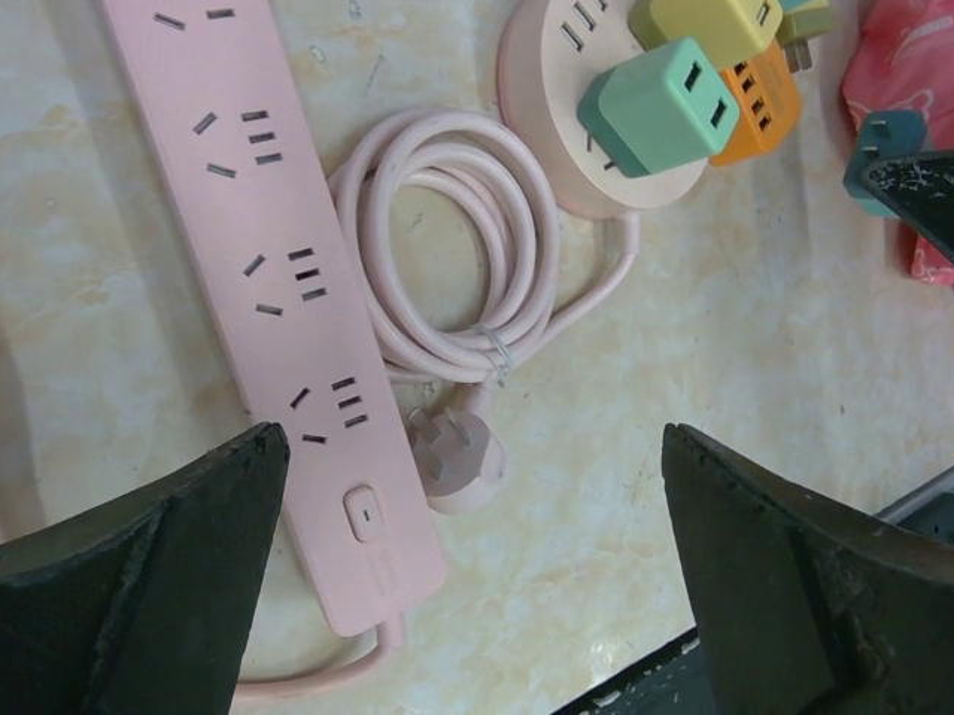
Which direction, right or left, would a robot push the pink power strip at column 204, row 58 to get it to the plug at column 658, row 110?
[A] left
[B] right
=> [B] right
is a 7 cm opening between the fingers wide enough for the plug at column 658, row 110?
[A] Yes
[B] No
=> [A] Yes
